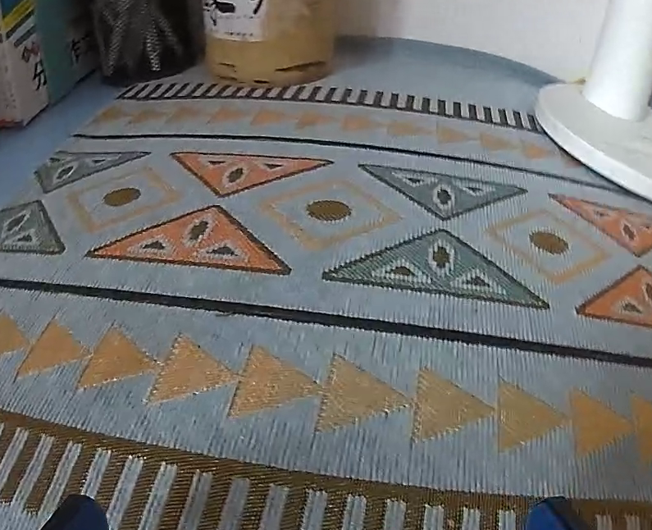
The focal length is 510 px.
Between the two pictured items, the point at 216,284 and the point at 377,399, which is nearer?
the point at 377,399

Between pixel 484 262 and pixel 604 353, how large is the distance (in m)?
0.062

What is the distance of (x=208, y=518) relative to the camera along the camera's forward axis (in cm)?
11.8

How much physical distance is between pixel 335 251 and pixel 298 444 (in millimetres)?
87

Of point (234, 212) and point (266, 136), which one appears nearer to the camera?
point (234, 212)

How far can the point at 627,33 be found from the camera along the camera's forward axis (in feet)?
0.904

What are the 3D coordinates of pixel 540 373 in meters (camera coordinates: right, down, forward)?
(0.074, 0.035, 0.158)

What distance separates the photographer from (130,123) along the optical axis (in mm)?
298

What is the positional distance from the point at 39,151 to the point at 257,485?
26.1cm

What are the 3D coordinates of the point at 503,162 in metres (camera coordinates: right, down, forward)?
(0.100, -0.061, 0.270)

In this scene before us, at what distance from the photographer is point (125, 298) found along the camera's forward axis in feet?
0.590

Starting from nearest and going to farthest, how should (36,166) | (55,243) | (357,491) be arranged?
(357,491)
(55,243)
(36,166)

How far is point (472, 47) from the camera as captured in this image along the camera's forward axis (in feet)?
1.263

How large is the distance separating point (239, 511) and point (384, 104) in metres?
0.268

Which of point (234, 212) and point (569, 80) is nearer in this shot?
point (234, 212)

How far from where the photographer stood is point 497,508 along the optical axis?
0.122 meters

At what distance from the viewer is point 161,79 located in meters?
0.357

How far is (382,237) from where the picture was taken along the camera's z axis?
21.0cm

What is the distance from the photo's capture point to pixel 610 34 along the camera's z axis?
0.287m

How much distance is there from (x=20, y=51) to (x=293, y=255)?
0.266 metres

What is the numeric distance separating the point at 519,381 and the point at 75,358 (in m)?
0.152

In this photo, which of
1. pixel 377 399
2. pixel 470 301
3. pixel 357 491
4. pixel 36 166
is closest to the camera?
pixel 357 491

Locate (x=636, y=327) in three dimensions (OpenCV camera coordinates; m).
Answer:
(0.127, 0.020, 0.177)
